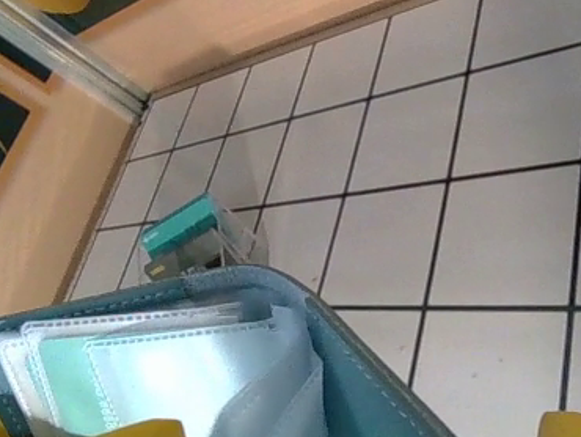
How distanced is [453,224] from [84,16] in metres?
0.600

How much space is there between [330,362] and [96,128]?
2.766 feet

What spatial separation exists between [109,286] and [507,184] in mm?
472

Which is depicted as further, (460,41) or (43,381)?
(460,41)

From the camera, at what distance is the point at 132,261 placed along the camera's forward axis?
0.706 meters

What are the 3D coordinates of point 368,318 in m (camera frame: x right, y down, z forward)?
(0.056, 0.072, 0.443)

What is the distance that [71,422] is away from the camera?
15.9 cm

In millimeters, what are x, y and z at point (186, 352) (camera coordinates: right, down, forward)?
(-24, 31, 147)

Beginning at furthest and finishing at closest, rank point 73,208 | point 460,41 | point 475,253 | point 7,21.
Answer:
1. point 73,208
2. point 7,21
3. point 460,41
4. point 475,253

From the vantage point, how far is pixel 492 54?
1.576 feet

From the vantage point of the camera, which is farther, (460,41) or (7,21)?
(7,21)

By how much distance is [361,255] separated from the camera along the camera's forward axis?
475 mm

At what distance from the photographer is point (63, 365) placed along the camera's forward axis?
0.502 feet

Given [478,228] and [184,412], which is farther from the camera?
[478,228]

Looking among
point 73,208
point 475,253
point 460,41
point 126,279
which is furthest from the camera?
point 73,208

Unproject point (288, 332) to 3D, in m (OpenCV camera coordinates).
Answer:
(0.000, 0.026, 0.142)

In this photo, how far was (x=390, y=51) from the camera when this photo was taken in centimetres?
57.2

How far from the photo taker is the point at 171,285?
15.5 centimetres

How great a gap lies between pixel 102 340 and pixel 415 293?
1.004 feet

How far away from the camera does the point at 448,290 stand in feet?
1.338

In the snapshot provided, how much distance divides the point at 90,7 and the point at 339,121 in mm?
406

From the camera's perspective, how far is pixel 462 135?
1.518 feet

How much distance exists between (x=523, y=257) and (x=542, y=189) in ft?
0.160
